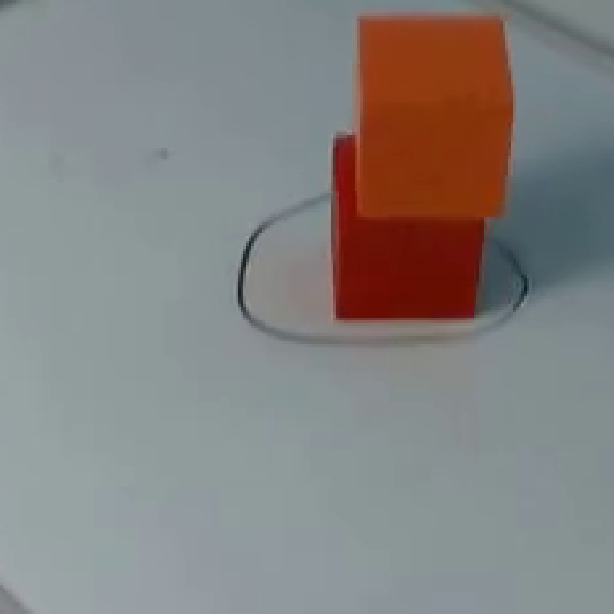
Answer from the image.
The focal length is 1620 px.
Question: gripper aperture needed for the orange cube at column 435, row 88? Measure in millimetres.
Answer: 49mm

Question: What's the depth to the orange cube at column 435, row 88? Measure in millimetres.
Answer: About 518mm from the camera.

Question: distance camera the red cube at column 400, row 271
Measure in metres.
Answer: About 0.571m from the camera.

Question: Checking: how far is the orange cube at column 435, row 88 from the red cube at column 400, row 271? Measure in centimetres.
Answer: Straight line: 7.4cm.

